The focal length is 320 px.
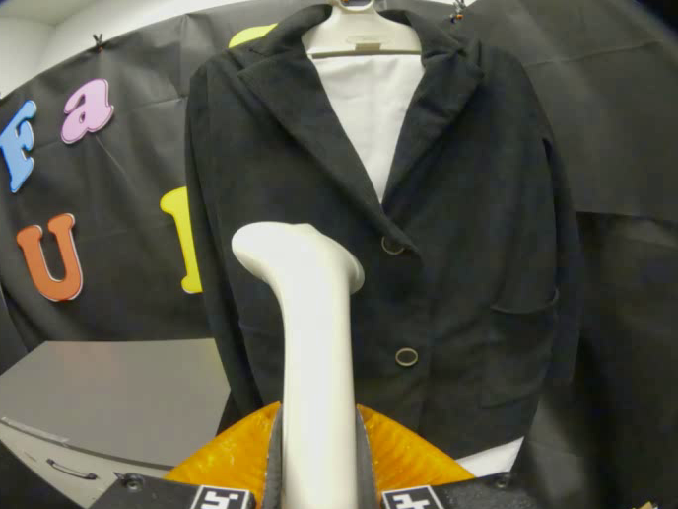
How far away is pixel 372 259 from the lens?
29.0 centimetres

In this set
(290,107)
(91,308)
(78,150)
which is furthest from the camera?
(91,308)

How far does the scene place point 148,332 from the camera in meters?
0.791

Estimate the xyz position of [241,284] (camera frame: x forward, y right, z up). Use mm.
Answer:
(297, -94, -32)

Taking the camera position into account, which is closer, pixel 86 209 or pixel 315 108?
pixel 315 108

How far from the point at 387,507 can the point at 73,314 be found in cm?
109.5

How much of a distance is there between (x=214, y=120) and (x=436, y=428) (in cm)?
45.7

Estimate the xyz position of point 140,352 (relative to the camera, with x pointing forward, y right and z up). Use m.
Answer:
(0.452, -0.348, -0.190)

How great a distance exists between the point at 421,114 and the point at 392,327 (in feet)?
0.765

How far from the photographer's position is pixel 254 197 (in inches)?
11.08

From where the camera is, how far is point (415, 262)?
0.288m

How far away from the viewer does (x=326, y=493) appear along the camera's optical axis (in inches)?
3.10

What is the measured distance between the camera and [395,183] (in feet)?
0.912

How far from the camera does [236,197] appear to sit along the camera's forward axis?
0.284 meters

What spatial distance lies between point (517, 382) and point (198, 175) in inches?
17.59

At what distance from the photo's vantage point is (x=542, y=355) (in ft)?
0.974

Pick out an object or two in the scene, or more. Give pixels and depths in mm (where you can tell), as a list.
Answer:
- garment steamer (316, 383): 116 mm
- cabinet (109, 403): 303 mm
- hanger (362, 31)
- jacket (464, 246): 291 mm

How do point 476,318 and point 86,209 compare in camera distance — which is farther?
point 86,209
